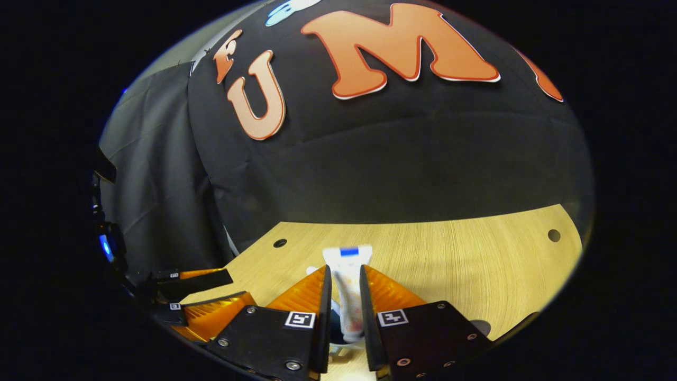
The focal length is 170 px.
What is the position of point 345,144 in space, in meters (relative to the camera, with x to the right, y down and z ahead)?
(0.014, -0.142, 0.401)

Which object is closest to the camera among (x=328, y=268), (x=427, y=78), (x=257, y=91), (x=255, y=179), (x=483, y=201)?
(x=328, y=268)

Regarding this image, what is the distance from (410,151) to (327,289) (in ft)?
1.140

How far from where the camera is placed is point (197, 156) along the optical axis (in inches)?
24.54

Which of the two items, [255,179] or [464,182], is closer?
[464,182]

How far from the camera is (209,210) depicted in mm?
716

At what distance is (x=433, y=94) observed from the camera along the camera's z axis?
239 millimetres

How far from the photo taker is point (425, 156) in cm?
33.4

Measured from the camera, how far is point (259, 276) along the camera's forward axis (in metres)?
0.436

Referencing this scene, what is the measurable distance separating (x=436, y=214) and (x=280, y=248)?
53.3cm

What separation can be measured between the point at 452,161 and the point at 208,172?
1000 mm

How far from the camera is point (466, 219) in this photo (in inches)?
15.07

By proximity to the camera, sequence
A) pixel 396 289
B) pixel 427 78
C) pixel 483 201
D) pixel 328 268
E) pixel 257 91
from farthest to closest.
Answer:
pixel 257 91, pixel 483 201, pixel 427 78, pixel 328 268, pixel 396 289

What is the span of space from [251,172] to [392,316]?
72.2 cm

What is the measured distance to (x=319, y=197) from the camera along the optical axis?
0.562 metres

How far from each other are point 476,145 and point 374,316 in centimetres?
38.5

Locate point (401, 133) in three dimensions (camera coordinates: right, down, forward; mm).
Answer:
(134, -150, 327)

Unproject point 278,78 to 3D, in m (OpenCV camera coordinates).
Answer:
(-0.170, -0.371, 0.347)

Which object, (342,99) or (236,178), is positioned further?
(236,178)

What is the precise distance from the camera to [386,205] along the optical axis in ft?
1.527

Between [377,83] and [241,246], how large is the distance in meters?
1.038

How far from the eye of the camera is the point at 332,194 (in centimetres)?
52.7

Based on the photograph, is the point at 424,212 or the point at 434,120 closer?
the point at 434,120
